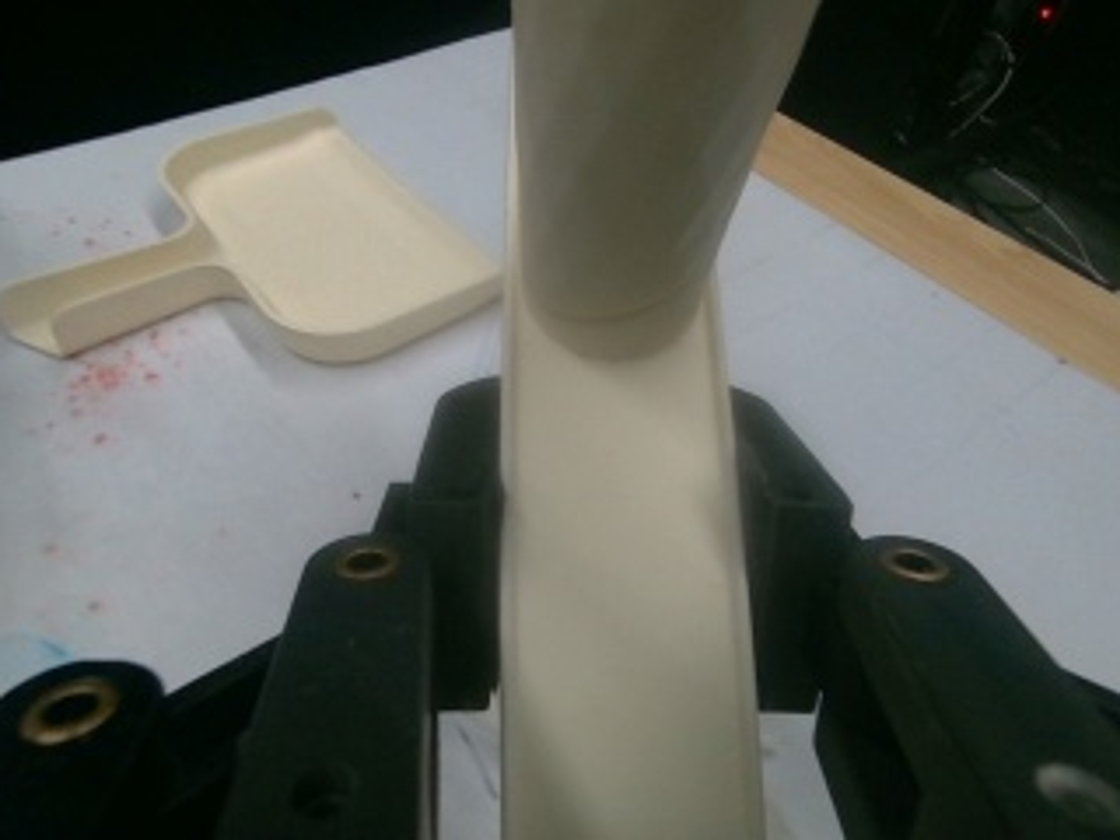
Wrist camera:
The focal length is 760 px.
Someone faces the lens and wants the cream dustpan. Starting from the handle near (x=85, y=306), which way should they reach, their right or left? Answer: left
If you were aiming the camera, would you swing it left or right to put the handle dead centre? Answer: left
